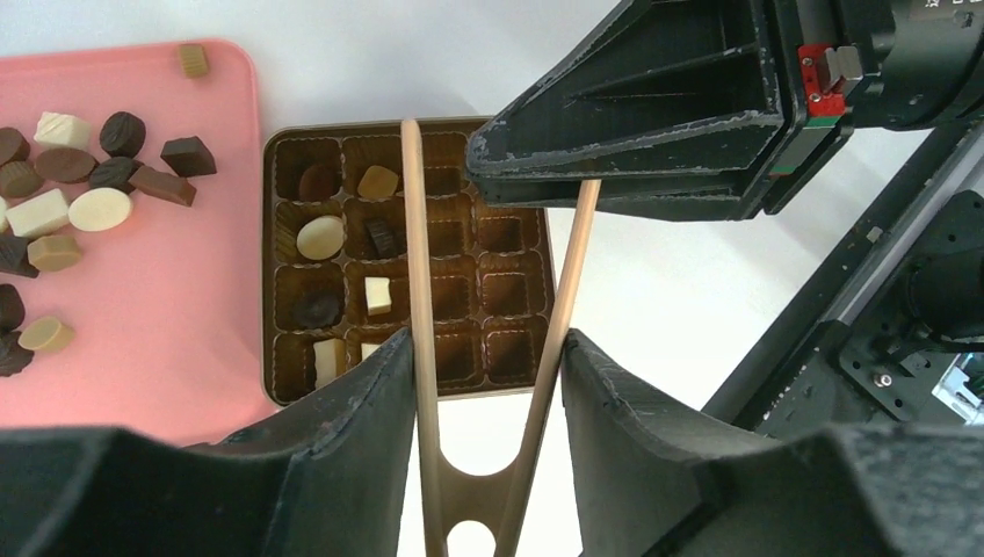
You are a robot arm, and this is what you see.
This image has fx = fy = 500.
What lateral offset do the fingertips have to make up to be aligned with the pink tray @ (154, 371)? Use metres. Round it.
left by 0.23
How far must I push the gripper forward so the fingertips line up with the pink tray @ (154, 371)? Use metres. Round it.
0.09
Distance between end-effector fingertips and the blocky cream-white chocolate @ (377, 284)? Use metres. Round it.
0.19
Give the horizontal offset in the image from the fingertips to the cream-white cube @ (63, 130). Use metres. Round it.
left by 0.31
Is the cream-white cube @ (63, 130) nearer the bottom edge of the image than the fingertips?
no
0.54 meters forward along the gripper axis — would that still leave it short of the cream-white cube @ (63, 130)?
no
